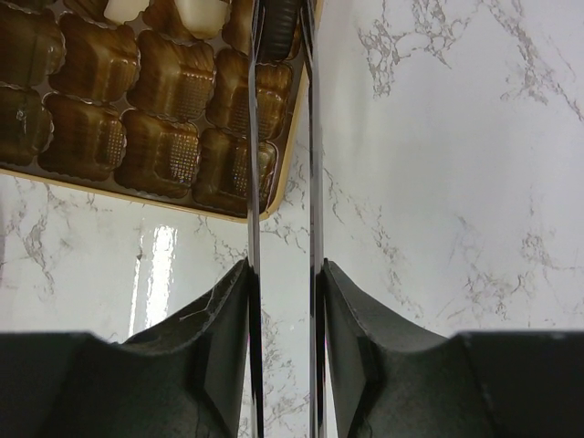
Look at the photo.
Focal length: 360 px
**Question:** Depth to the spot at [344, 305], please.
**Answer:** 9.7 cm.

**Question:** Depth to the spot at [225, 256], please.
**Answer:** 24.7 cm.

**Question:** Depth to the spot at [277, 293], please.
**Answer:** 24.9 cm.

